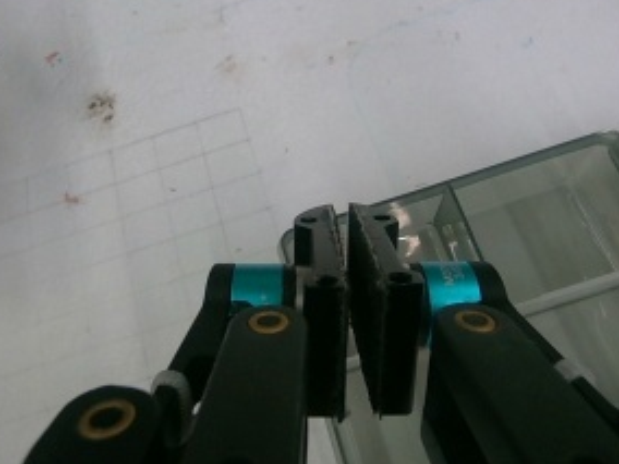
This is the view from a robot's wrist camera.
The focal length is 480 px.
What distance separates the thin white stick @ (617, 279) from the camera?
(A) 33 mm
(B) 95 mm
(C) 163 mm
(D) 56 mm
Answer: C
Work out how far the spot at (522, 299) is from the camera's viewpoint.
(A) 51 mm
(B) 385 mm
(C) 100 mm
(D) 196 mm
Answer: D
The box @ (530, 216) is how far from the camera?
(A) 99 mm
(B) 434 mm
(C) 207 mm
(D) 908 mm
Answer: C
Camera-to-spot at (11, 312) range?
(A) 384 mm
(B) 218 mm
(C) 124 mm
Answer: B
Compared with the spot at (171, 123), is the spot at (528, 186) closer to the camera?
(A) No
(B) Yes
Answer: B
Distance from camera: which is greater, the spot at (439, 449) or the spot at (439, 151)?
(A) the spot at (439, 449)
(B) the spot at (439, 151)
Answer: B
